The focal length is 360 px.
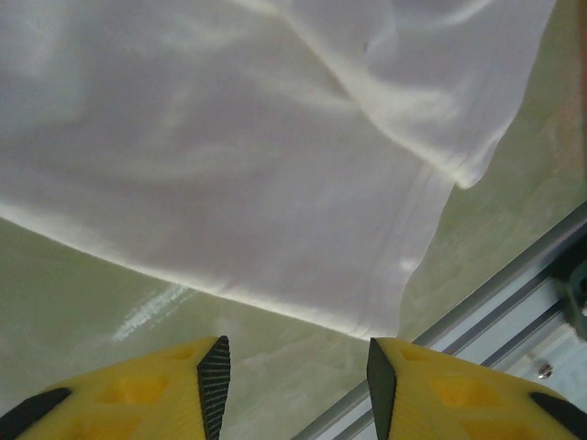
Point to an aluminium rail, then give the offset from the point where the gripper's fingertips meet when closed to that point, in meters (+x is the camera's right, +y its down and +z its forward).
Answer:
(515,293), offset (0.122, 0.011, 0.103)

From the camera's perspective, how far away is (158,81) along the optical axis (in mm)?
114

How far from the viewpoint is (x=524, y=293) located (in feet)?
0.66

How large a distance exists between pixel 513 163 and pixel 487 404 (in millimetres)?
135

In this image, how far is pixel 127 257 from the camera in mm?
129

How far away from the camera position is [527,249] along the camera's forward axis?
189 mm

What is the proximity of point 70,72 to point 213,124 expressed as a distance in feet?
0.14

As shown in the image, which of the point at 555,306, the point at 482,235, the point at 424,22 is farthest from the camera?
the point at 555,306

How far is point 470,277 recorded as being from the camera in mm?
183

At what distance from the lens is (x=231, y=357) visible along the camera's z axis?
0.512 feet

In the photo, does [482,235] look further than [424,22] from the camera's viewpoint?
Yes

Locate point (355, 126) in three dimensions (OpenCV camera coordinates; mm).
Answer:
(24, -36, 139)

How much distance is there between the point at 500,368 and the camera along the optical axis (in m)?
0.21

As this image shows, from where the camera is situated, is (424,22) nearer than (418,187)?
Yes

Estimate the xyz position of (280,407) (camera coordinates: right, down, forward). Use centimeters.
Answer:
(-0.6, 9.1, 17.4)

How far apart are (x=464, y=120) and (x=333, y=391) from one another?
0.458ft

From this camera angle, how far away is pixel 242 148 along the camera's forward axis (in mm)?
129

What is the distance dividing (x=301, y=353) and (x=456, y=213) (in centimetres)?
9.7
